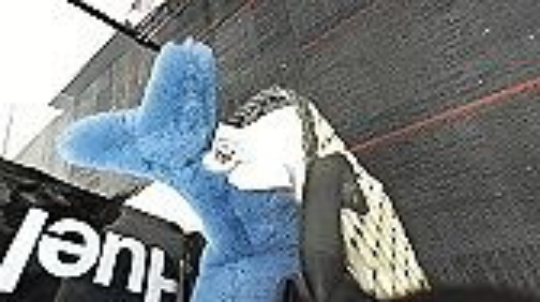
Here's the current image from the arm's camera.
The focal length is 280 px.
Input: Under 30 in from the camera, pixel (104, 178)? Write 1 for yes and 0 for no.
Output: 0
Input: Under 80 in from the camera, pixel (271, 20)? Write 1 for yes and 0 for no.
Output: 1
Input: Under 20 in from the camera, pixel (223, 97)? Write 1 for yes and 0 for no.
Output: 0
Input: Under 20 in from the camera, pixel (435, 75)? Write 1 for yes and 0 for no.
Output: 0
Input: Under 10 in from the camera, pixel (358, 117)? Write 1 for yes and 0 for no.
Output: 0
